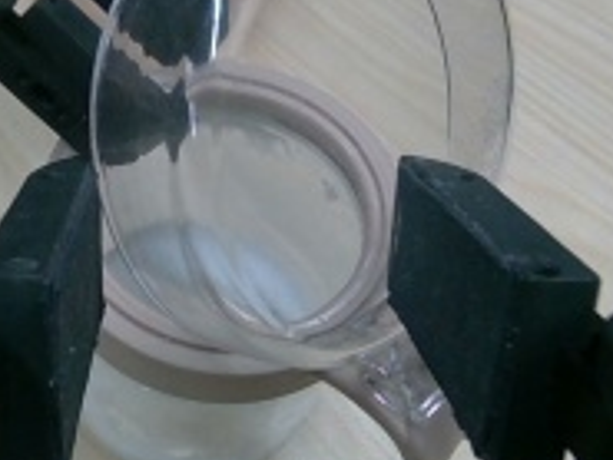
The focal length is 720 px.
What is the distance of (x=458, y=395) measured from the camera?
0.284 feet

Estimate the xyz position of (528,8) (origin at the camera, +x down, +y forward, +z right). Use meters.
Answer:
(-0.108, 0.361, 0.106)

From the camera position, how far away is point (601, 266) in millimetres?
288

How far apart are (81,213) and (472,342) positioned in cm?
4.6

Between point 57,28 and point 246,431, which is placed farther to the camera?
point 246,431

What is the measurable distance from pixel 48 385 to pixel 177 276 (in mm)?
61

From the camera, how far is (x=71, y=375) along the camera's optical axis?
0.076 m

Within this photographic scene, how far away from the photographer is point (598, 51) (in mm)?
354

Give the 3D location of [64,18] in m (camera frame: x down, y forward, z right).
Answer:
(-0.040, 0.129, -0.046)

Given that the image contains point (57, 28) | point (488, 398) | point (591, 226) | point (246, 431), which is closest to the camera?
point (488, 398)

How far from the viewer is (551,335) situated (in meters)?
0.078

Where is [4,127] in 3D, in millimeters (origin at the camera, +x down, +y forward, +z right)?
(-39, 260, -115)

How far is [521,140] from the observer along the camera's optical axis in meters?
0.313

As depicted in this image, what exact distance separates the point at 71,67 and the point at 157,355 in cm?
6.0

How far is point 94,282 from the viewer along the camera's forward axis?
88mm

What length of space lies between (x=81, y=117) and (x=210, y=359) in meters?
0.056

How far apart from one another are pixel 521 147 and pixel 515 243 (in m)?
0.240

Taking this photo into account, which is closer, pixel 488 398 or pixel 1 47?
pixel 488 398

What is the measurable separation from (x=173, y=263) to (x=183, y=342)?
0.075 ft

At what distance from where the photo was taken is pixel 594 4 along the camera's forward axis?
37.3 cm

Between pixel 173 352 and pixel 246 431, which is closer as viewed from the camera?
pixel 173 352

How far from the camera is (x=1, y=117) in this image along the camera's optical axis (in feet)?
0.859

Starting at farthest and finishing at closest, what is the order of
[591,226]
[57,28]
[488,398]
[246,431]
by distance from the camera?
[591,226], [246,431], [57,28], [488,398]
